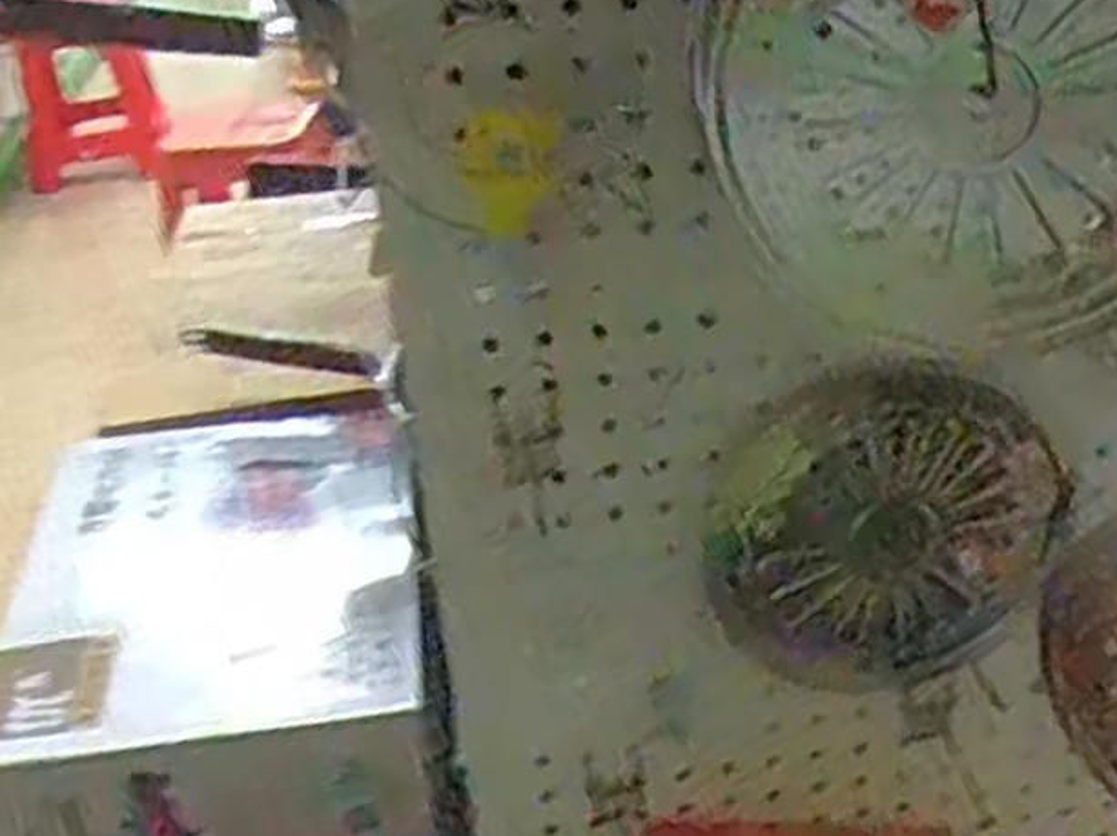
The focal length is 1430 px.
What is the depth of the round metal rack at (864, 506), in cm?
96.0
